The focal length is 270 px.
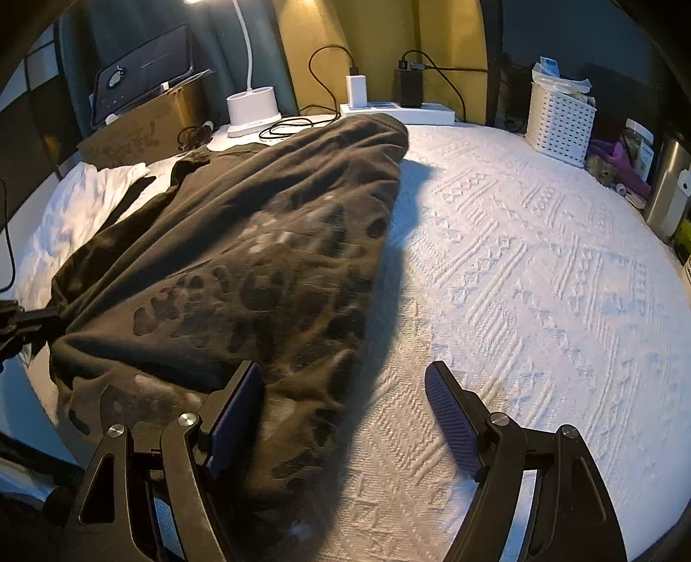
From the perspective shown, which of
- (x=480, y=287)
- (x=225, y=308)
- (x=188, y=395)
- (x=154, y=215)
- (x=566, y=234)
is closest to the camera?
(x=188, y=395)

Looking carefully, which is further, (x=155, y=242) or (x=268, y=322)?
(x=155, y=242)

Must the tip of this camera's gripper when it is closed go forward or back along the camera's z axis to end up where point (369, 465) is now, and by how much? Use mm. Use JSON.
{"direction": "back", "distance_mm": 30}

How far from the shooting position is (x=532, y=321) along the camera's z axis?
0.429ft

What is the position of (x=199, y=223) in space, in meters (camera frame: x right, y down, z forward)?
(-0.099, -0.052, 0.161)

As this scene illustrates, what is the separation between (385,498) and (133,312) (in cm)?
16.3

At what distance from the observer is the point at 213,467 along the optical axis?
0.058 meters

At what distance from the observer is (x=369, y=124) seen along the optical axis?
0.213m

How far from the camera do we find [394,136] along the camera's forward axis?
0.702 ft

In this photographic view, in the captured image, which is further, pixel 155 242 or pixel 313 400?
pixel 155 242

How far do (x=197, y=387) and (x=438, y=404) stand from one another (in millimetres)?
109

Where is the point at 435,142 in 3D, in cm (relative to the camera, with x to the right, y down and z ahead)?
(12.4, -20.9, 29.9)

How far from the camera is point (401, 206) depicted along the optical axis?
8.12 inches

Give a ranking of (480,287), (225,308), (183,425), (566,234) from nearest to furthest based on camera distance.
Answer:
(183,425)
(225,308)
(480,287)
(566,234)

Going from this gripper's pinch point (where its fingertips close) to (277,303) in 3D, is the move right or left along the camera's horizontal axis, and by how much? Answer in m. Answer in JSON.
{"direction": "left", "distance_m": 0.033}

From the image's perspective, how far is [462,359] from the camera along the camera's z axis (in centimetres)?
12.5

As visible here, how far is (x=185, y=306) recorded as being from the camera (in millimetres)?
123

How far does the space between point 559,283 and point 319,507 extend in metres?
0.199

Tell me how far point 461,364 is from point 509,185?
21.4cm

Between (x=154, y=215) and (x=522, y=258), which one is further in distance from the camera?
(x=154, y=215)

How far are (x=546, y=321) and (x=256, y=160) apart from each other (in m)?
0.253

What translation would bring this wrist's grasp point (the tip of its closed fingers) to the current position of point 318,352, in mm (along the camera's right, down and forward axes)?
(-12, -12, -11)

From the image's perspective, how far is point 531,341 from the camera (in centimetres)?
12.4

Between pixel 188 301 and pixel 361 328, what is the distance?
0.091m

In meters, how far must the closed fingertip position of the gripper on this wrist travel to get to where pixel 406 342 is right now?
0.035

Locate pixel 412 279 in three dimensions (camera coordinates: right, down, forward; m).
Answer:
(0.042, -0.011, 0.159)

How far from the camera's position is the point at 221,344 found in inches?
4.57
